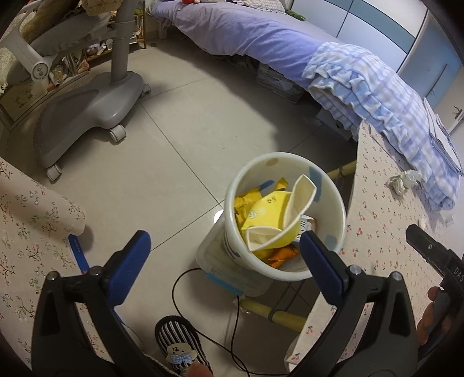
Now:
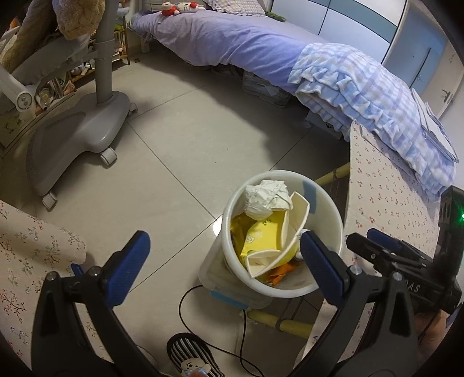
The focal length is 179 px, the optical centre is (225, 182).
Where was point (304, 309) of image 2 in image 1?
[298, 303]
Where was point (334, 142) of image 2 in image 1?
[343, 143]
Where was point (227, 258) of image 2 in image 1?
[228, 231]
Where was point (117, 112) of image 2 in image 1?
[130, 91]
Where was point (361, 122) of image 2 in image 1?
[370, 122]
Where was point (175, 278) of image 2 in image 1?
[171, 259]
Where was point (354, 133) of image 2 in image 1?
[363, 131]
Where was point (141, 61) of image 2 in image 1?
[157, 46]
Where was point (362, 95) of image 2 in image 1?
[373, 96]
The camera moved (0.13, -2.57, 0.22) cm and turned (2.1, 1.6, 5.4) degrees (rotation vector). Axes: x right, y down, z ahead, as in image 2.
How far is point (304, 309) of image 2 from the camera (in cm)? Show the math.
Match in image 1: (298, 303)
Lens distortion: too large to triangulate
Depth by eye: about 41.7 cm
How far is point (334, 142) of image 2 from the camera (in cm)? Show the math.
Match in image 1: (343, 143)
Lens distortion: too large to triangulate
Depth by eye: about 82.4 cm
